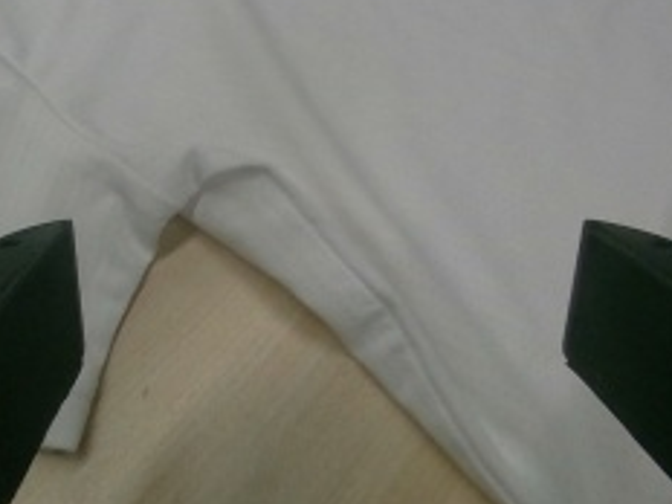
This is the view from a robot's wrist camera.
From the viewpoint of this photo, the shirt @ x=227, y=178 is 15.5 cm away.
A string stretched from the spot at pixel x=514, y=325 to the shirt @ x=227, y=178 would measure 7.9 cm.
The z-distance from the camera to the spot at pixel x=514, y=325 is 15.9 cm.
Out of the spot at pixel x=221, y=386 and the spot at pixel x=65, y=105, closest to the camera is the spot at pixel x=221, y=386.
